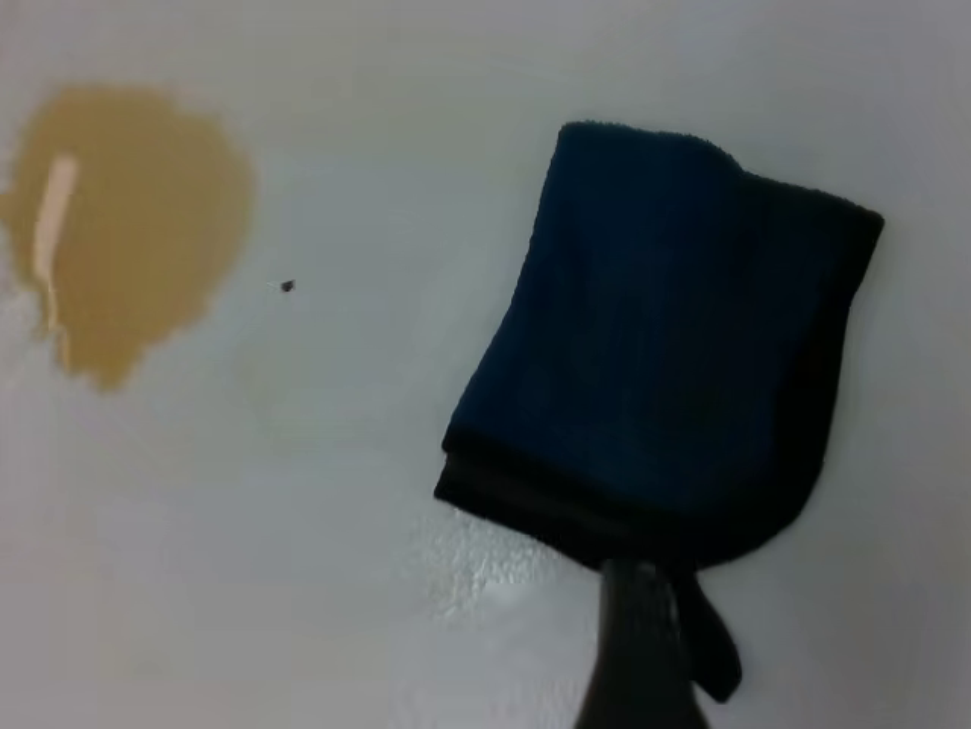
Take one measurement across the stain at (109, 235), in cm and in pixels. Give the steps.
Actual size: about 8.9 cm
Endpoints: (56, 343), (176, 104)
Size in pixels = sqrt((176 - 56)^2 + (343 - 104)^2) = 267 px
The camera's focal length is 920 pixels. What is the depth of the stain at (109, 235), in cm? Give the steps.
Distance = focal length * actual size / size in pixels = 920 * 8.9 / 267 = 30.7 cm
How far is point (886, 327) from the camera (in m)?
0.279
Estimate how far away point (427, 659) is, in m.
0.280
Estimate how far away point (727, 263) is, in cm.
27.4
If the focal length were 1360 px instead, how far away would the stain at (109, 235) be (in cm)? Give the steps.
Distance = focal length * actual size / size in pixels = 1360 * 8.9 / 267 = 45.3 cm
